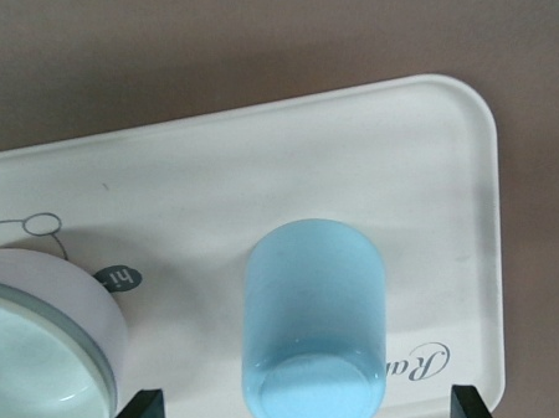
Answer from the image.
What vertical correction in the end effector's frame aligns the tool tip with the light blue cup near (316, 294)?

Up by 2.6 cm.

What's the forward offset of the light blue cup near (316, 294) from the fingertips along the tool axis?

Roughly 3.5 cm.

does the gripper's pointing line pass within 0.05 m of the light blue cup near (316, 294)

Yep.

